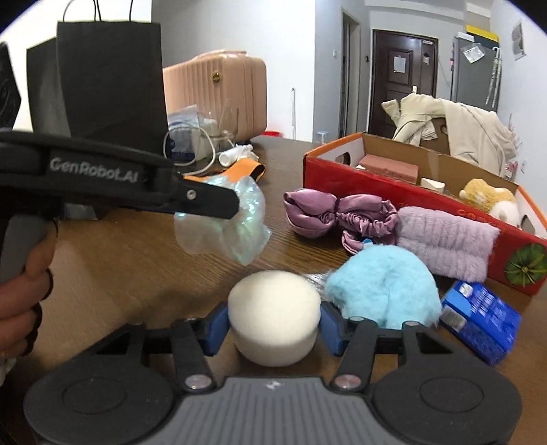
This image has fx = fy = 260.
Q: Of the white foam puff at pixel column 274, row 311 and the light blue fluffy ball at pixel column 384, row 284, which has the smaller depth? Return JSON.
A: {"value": "white foam puff"}
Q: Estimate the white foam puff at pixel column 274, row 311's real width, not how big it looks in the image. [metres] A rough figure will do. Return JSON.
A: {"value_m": 0.04}
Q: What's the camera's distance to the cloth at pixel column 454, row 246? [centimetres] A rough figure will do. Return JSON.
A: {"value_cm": 18}
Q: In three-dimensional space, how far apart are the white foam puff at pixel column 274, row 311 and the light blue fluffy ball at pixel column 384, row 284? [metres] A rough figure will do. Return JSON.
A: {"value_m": 0.09}
